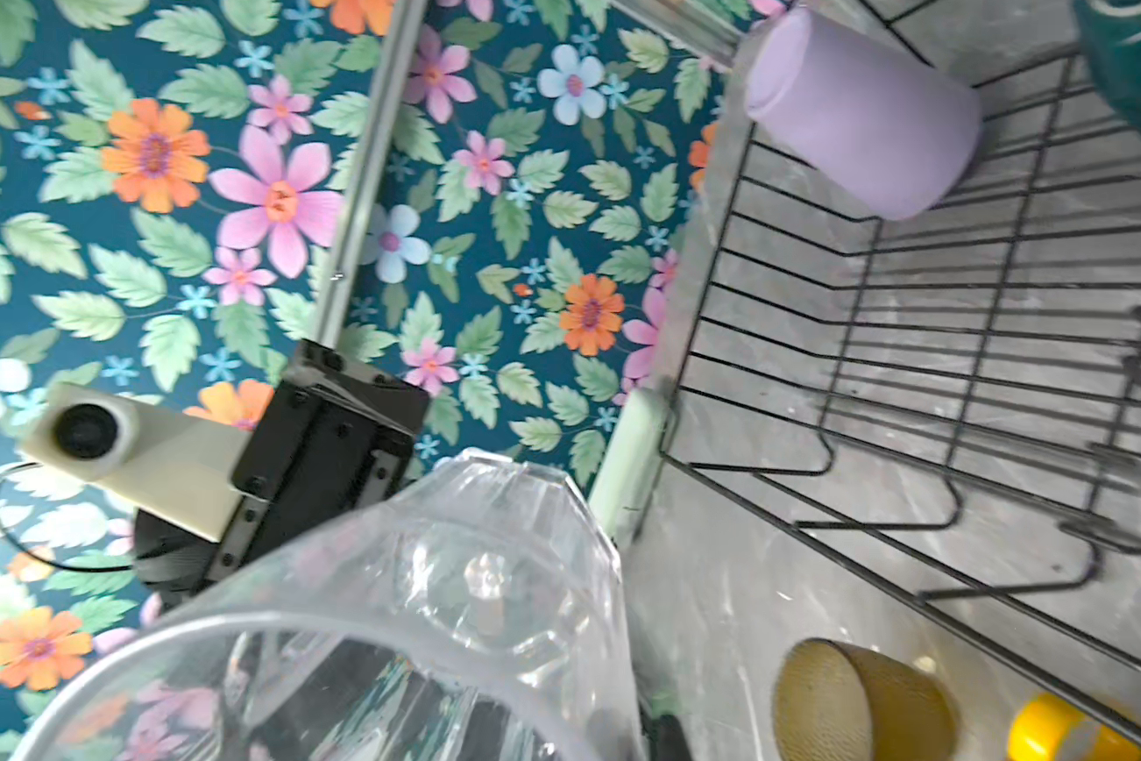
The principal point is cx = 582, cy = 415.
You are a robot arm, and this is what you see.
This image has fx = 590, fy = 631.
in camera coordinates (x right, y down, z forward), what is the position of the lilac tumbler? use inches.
(5.6, -6.3, 13.6)

